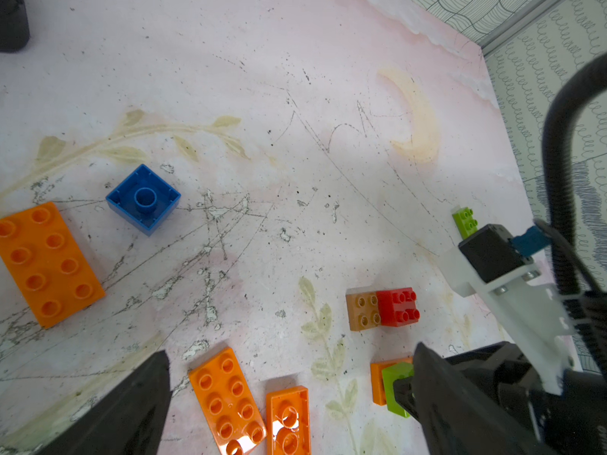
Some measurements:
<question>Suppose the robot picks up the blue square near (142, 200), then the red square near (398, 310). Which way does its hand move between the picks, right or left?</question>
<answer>Right</answer>
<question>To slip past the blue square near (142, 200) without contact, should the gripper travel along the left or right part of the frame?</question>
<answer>Right</answer>
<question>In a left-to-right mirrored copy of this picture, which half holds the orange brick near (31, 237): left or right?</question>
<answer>Right</answer>
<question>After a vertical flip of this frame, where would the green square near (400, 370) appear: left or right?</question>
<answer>Right</answer>
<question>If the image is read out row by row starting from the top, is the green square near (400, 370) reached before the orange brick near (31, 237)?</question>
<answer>No</answer>
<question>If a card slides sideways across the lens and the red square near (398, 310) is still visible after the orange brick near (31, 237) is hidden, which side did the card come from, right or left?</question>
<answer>Left</answer>
